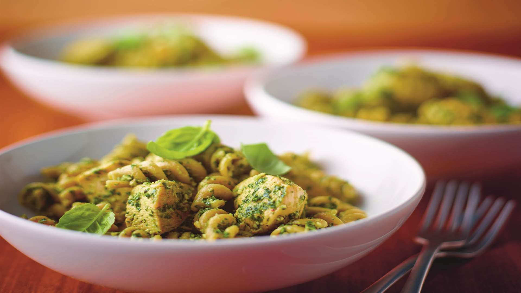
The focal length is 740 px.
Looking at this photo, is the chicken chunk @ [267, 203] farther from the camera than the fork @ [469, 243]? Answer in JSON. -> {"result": false}
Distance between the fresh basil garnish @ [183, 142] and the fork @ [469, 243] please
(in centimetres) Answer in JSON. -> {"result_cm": 17.9}
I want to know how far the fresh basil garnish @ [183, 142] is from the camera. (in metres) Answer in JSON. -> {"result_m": 0.428}
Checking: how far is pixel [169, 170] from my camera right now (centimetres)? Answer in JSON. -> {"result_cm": 40.4}
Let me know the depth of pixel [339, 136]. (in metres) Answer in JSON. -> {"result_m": 0.488}
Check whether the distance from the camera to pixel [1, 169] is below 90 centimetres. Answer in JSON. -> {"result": true}
